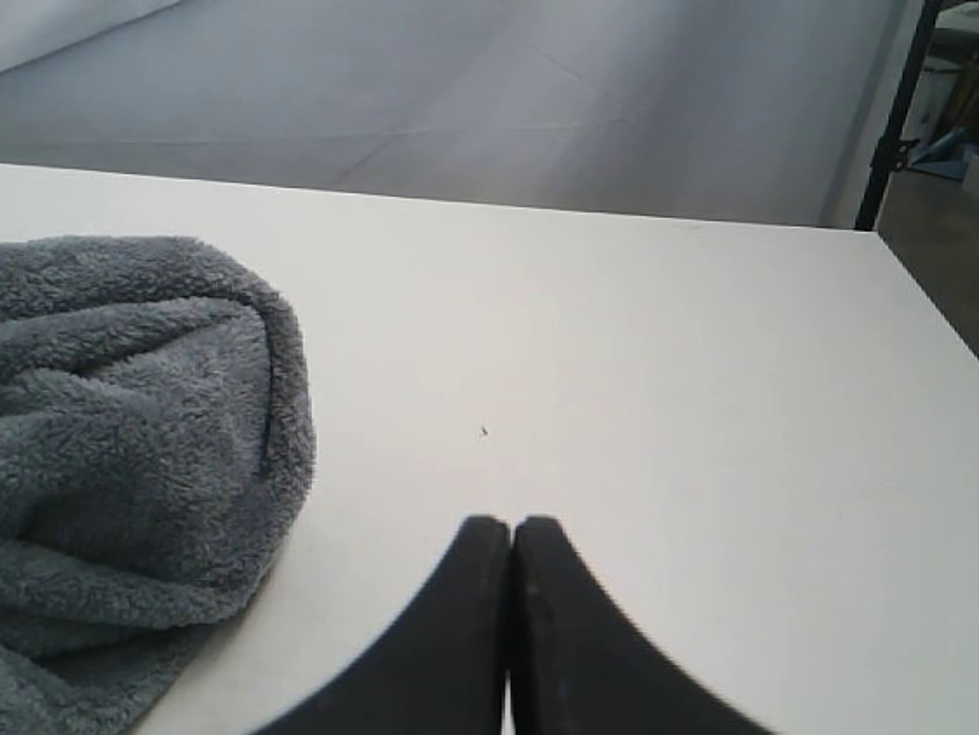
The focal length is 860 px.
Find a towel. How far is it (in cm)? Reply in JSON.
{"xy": [101, 453], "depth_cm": 24.5}
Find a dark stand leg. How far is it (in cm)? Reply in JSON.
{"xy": [899, 108], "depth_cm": 87.3}
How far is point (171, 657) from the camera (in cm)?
28.9
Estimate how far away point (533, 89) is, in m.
0.88
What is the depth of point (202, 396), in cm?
26.9
